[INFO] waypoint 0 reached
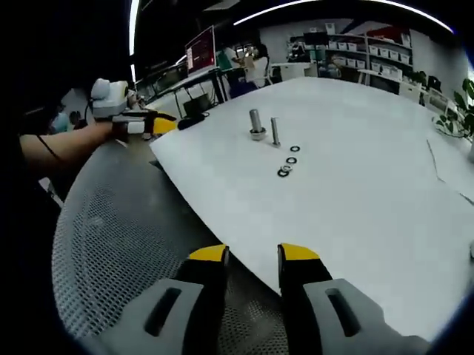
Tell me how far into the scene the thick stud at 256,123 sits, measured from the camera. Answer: From the lens, the thick stud at 256,123 is about 31.7 centimetres away.
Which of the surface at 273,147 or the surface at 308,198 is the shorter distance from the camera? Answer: Comparing the surface at 273,147 and the surface at 308,198, the smaller distance from the camera belongs to the surface at 308,198.
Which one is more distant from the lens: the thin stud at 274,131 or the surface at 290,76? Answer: Between the thin stud at 274,131 and the surface at 290,76, the object deeper in the scene is the surface at 290,76.
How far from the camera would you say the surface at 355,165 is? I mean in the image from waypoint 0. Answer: The range from the camera to the surface at 355,165 is 21.5 centimetres.
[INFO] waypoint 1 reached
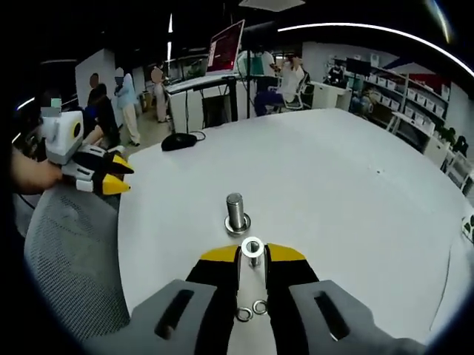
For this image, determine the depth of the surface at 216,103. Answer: The surface at 216,103 has a depth from the camera of 175.8 centimetres.
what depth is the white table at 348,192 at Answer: Measured from the camera, the white table at 348,192 is 26.2 centimetres away.
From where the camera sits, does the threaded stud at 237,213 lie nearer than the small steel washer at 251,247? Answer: no
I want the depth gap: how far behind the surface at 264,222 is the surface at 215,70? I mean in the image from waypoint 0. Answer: Relative to the camera, the surface at 215,70 is deeper than the surface at 264,222 by 40.5 centimetres.
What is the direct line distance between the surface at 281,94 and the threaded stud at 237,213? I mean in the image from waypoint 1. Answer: Between the surface at 281,94 and the threaded stud at 237,213, the distance is 218.6 centimetres.
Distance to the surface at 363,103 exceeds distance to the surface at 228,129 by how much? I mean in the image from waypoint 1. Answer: The additional distance from the camera to the surface at 363,103, beyond the surface at 228,129, is 213.9 centimetres.
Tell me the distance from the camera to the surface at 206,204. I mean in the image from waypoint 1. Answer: The camera sees the surface at 206,204 at a depth of 25.4 centimetres.
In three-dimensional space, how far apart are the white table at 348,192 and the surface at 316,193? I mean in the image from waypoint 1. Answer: The 3D distance between the white table at 348,192 and the surface at 316,193 comes to 7.3 centimetres.
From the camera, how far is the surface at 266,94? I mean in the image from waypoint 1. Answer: The surface at 266,94 has a depth from the camera of 193.3 centimetres.
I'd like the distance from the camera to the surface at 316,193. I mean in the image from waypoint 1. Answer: The z-distance from the camera to the surface at 316,193 is 26.6 centimetres.
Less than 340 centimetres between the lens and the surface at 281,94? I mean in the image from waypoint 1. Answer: yes
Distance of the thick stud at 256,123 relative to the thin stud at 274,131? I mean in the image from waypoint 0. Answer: Going straight from the thin stud at 274,131 to the thick stud at 256,123 covers 5.4 centimetres.
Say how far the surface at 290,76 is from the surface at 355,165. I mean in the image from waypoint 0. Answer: From the surface at 290,76 to the surface at 355,165 it is 370.9 centimetres.
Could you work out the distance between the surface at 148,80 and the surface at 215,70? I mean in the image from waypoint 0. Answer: The surface at 148,80 and the surface at 215,70 are 494.8 centimetres apart.
